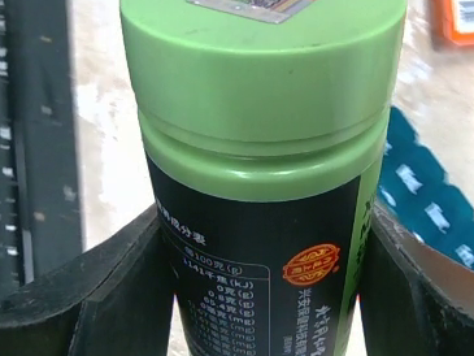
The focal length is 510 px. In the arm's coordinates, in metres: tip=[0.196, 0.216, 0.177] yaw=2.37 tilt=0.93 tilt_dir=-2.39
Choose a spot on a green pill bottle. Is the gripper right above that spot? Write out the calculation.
Green pill bottle: at (264, 50)
Spot straight below the gripper: (267, 211)
Error right in the picture ≈ -0.005 m
Error up in the picture ≈ 0.027 m
Picture right, in the arm's axes = (cos(yaw), sin(yaw)) = (cos(2.37), sin(2.37)) = (-0.717, 0.697)
Picture up, in the arm's axes = (-sin(yaw), cos(yaw)) = (-0.697, -0.717)
Move = error right × picture right + error up × picture up = -0.005 × (-0.717, 0.697) + 0.027 × (-0.697, -0.717) = (-0.015, -0.023) m
Target = tip + move = (0.196, 0.216) + (-0.015, -0.023) = (0.181, 0.193) m
Length of the move = √((-0.015)² + (-0.023)²) = 0.027 m
Lined up (within 0.02 m)? 0.027 ≥ 0.02, so no
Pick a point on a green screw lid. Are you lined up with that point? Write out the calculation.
Green screw lid: at (292, 63)
Spot straight below the gripper: (267, 211)
Error right in the picture ≈ -0.001 m
Error up in the picture ≈ 0.025 m
Picture right, in the arm's axes = (cos(yaw), sin(yaw)) = (cos(2.37), sin(2.37)) = (-0.717, 0.697)
Picture up, in the arm's axes = (-sin(yaw), cos(yaw)) = (-0.697, -0.717)
Move = error right × picture right + error up × picture up = -0.001 × (-0.717, 0.697) + 0.025 × (-0.697, -0.717) = (-0.017, -0.019) m
Target = tip + move = (0.196, 0.216) + (-0.017, -0.019) = (0.179, 0.197) m
Length of the move = √((-0.017)² + (-0.019)²) = 0.025 m
Lined up (within 0.02 m)? 0.025 ≥ 0.02, so no
